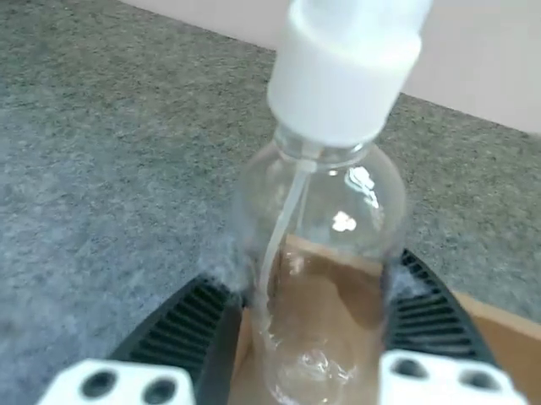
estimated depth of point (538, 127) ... 25.6 cm
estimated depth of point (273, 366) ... 12.8 cm
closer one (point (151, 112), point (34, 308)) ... point (34, 308)
